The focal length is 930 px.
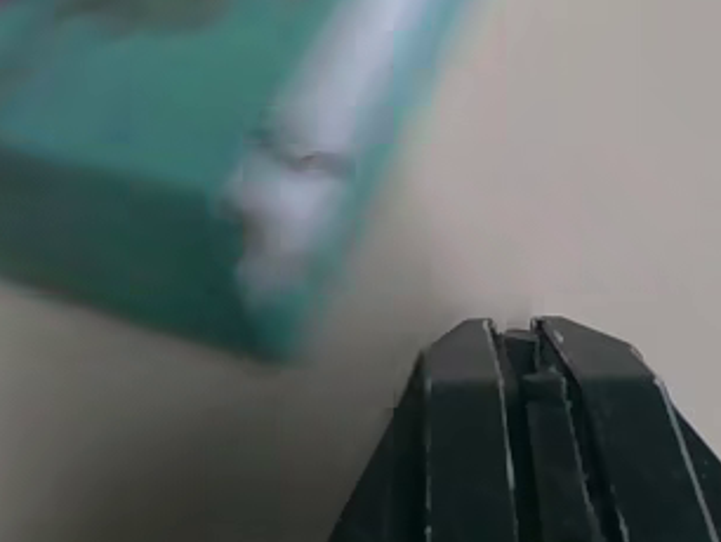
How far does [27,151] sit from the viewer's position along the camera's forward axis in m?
0.084

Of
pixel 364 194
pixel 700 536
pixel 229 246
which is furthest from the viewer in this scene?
pixel 364 194

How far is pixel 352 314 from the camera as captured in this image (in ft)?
0.350

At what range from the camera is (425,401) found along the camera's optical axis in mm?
72

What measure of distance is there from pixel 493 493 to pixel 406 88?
68 millimetres

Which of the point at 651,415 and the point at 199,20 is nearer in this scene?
the point at 651,415

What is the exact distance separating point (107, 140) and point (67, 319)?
0.103 feet

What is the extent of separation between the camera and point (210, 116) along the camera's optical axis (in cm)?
8.4

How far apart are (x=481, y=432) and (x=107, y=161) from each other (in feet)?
0.132

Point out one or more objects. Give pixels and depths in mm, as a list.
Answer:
- teal book [184,140]: 83 mm

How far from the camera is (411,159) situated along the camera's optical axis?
0.120 metres

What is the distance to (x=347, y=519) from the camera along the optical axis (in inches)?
2.53

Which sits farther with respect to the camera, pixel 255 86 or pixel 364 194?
pixel 364 194

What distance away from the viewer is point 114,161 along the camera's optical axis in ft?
0.270

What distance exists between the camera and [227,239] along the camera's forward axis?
8.5cm

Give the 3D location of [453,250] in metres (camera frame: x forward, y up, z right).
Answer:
(0.111, 0.002, 0.011)

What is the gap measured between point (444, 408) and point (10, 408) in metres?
0.054

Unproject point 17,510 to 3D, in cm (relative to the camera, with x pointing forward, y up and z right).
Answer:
(9.5, -2.4, -3.4)
